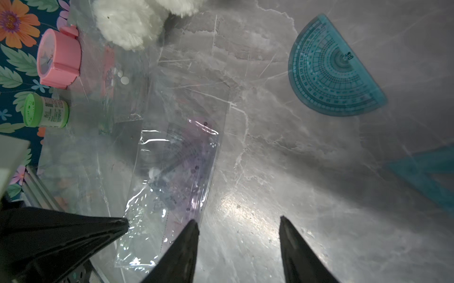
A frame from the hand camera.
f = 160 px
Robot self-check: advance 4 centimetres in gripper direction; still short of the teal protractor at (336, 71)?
yes
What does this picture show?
It shows a gripper's view of a grey surface with a teal protractor, a clear plastic pouch and a few small colourful items near a floral fabric.
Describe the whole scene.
A grey, marbled surface is seen from above, with a teal semicircular protractor, part of another teal item at the right edge, and a clear plastic pouch lying on it. On the left are a pink roll, a small container with a green lid, something white and fluffy, and a dark floral-patterned fabric. Dark gripper parts reach in from the bottom edge.
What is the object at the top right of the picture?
A teal protractor
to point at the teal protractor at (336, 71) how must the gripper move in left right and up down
9.4 centimetres to the right / 7.3 centimetres up
